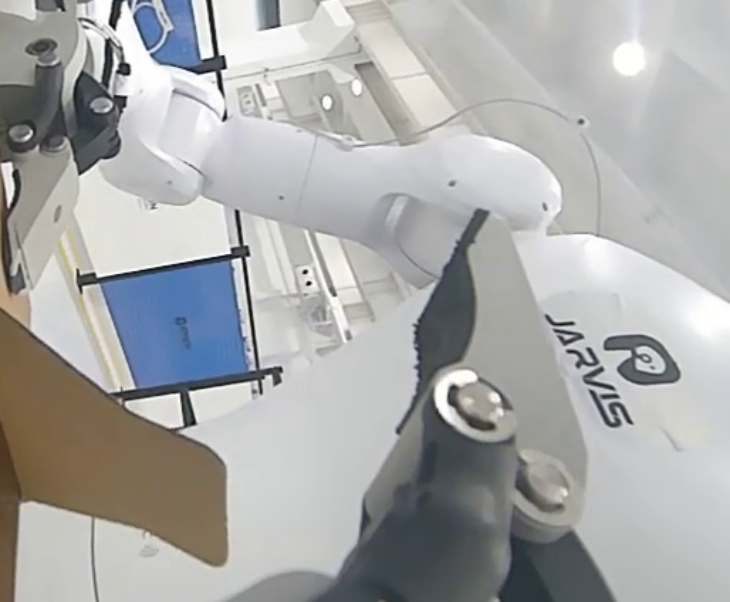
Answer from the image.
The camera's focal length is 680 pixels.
Input: what depth is point (547,560) at
A. 17.0 cm B. 8.7 cm
Output: B. 8.7 cm
Input: From where the camera is, is point (475,362) the more distant one compared to point (588,294)?
A. No B. Yes
Output: A. No
Input: In this picture, how far from the camera is point (624,198)?
A. 251.3 cm B. 528.3 cm
Output: B. 528.3 cm
